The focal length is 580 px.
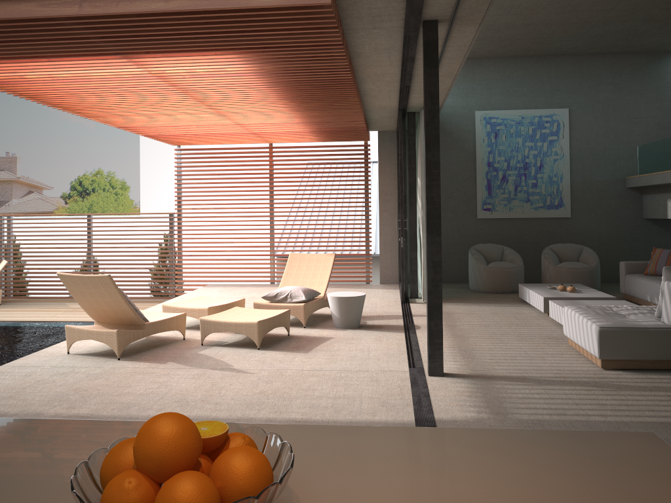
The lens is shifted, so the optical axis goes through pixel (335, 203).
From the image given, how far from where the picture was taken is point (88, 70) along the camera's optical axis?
219 inches

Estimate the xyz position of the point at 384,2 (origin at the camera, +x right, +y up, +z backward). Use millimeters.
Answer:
(376, 1525, -4400)

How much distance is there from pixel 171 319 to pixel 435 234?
3.08 metres

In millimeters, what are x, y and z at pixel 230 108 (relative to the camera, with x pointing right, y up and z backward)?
(-1398, 1258, -7700)

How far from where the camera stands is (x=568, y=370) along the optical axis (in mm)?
4893

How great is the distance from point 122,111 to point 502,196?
6903 mm

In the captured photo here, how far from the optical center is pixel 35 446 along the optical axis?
3.68 ft

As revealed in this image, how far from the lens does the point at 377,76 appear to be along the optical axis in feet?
22.2

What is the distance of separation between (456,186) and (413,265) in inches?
102

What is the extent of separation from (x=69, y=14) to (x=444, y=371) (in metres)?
4.00

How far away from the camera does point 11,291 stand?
12.0m

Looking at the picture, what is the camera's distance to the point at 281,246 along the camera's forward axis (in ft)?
37.5

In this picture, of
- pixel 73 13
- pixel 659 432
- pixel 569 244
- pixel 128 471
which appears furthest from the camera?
pixel 569 244

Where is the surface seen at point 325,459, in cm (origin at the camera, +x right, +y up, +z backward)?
(-2, -46, -105)

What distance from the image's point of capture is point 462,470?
39.1 inches

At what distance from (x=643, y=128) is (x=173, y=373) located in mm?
9625

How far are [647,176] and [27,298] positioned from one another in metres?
12.1

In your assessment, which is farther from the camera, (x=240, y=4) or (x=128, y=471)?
(x=240, y=4)

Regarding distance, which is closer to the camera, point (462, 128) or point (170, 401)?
point (170, 401)

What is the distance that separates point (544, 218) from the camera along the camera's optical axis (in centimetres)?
1092

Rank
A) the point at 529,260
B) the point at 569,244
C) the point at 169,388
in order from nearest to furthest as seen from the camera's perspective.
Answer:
1. the point at 169,388
2. the point at 569,244
3. the point at 529,260

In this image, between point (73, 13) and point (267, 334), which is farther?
point (267, 334)

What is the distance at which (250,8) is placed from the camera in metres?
4.04
